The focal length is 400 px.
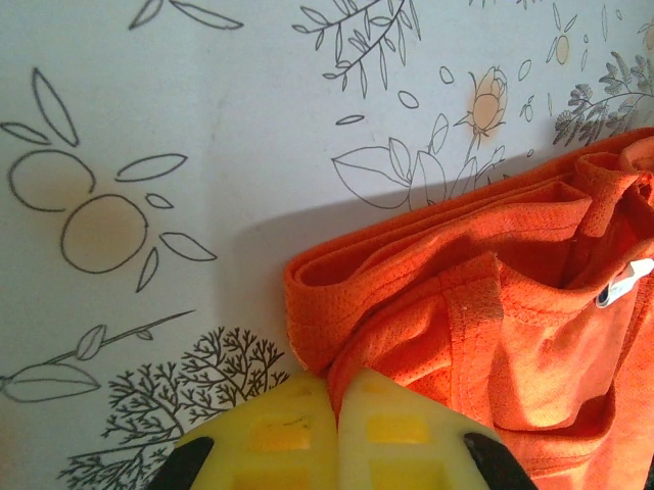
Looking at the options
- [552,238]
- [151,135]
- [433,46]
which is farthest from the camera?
[552,238]

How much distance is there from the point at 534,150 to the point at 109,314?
5.39 inches

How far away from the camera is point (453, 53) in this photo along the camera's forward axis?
10.2 cm

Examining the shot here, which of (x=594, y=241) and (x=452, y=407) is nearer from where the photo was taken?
(x=452, y=407)

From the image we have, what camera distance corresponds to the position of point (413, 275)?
96 mm

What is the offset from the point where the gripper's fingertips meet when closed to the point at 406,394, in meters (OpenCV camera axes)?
(0.013, -0.005, -0.017)

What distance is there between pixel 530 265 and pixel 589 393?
0.229 feet

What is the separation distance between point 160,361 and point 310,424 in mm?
29

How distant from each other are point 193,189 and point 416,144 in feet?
0.188

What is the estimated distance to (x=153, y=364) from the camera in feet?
0.228

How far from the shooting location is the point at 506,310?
0.356ft

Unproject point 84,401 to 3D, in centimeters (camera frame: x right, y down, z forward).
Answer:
(-4.0, 2.5, 6.4)

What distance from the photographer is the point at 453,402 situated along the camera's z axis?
0.336ft

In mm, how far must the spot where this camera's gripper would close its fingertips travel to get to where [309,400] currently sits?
19

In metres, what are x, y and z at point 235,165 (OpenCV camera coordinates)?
(-0.017, -0.014, 0.072)

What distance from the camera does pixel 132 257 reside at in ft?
0.210

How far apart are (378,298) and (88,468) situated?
0.205ft

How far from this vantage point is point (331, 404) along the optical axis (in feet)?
0.244

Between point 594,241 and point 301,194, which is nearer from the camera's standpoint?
point 301,194

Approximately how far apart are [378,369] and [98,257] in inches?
2.44

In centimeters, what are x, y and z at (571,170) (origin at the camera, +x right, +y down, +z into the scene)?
(8.9, -2.7, 14.5)

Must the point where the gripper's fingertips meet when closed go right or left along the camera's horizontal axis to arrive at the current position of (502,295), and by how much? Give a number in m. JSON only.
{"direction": "right", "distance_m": 0.044}

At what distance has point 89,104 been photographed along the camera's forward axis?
5.6 centimetres

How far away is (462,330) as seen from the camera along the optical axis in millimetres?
94

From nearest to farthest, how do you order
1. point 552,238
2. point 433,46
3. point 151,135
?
point 151,135, point 433,46, point 552,238

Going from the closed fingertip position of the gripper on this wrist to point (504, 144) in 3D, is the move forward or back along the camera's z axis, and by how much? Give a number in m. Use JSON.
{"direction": "forward", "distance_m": 0.031}

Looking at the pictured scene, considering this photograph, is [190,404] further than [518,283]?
No
